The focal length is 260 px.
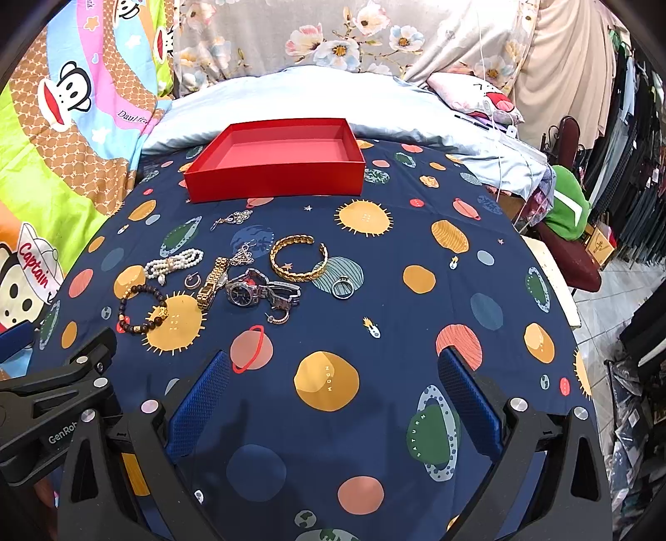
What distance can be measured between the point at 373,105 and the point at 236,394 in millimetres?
772

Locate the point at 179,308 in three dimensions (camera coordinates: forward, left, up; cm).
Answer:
(20.9, 14.5, -2.6)

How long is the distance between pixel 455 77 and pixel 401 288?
1.187 metres

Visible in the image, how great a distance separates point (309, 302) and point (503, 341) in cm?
18.7

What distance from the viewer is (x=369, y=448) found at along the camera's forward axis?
0.482 ft

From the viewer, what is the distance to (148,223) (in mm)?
289

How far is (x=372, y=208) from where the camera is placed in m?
0.316

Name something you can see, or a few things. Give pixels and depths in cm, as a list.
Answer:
- empty red box (275,179): 30.4 cm
- pale blue pillow (291,96): 65.9 cm

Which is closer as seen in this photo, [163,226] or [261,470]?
[261,470]

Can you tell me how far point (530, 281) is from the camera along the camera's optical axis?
25.4 cm

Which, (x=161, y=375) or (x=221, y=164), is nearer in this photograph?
(x=161, y=375)

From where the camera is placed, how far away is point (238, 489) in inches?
4.73

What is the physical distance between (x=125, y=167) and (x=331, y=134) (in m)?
0.455

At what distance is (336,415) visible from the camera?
0.162 m

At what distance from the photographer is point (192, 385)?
7.9 cm

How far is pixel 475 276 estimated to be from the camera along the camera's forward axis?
0.830 ft

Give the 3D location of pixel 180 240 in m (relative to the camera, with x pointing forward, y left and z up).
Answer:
(0.267, 0.185, 0.047)

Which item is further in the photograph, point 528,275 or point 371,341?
point 528,275
